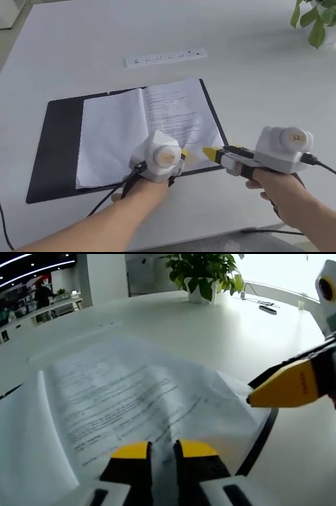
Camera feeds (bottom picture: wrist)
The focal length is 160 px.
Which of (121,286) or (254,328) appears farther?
(121,286)

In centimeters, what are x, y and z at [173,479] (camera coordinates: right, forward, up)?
(0.4, 9.7, -7.1)

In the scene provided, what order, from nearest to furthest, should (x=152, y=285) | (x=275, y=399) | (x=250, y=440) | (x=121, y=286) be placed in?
(x=275, y=399) < (x=250, y=440) < (x=121, y=286) < (x=152, y=285)

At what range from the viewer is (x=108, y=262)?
2016 millimetres

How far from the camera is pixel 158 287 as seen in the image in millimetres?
2715

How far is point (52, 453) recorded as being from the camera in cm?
10.5

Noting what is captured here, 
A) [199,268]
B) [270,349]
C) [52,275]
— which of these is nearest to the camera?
[270,349]

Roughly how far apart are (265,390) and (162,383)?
117 millimetres

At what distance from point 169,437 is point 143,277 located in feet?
11.300

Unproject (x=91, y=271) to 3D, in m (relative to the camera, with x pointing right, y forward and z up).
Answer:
(-1.243, 1.911, 1.754)

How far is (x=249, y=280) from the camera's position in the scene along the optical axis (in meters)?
1.653

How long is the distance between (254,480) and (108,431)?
0.134 m

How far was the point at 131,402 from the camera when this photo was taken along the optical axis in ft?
0.531

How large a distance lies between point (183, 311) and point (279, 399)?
512 millimetres

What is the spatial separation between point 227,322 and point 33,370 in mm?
516

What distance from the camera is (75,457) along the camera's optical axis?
0.349 ft

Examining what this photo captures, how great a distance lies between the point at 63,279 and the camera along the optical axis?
438.6 cm

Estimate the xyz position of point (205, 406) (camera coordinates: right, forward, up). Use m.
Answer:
(0.037, 0.151, -0.026)

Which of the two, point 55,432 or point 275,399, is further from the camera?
point 55,432

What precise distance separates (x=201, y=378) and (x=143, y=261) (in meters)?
3.406

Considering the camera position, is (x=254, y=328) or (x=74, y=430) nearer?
(x=74, y=430)

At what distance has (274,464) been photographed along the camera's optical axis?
0.339ft

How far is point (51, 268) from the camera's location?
375.1 cm
